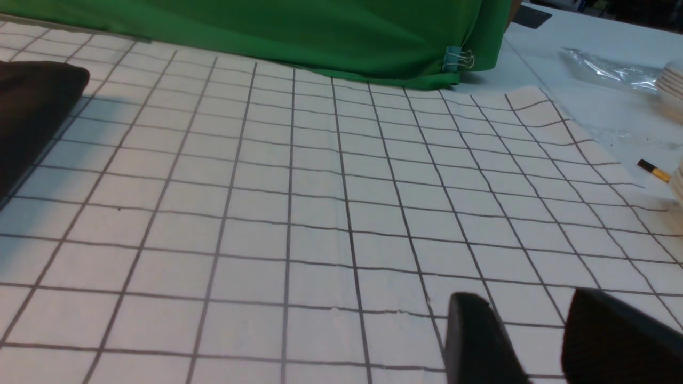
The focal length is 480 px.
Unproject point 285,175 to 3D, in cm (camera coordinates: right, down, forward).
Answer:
(-5.7, -2.2, 41.6)

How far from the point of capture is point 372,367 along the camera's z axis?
0.914 feet

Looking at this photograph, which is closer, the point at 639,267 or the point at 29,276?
the point at 29,276

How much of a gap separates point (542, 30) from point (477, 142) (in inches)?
22.38

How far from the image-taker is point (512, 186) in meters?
0.468

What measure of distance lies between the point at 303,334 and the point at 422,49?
1.456ft

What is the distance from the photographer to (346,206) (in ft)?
1.299

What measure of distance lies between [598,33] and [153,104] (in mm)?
947

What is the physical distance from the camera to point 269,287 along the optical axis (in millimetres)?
314

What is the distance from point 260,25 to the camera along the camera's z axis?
0.594 meters

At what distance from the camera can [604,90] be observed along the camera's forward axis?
0.737 meters

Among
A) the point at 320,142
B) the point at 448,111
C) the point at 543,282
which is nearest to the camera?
the point at 543,282

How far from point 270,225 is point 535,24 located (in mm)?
846

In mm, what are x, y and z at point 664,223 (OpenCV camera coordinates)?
(297, 22, 462)

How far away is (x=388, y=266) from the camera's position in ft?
1.142

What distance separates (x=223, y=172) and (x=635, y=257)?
35.4 centimetres

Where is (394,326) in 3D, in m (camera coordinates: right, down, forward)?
(0.027, 0.079, 0.306)

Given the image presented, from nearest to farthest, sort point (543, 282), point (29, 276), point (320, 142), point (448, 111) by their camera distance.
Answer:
point (29, 276) < point (543, 282) < point (320, 142) < point (448, 111)

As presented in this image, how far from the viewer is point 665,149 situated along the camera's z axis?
23.68 inches

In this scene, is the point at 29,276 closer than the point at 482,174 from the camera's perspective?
Yes

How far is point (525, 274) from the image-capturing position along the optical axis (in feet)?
1.208

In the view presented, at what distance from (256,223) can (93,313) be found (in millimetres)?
123

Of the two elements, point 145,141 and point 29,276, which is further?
point 145,141
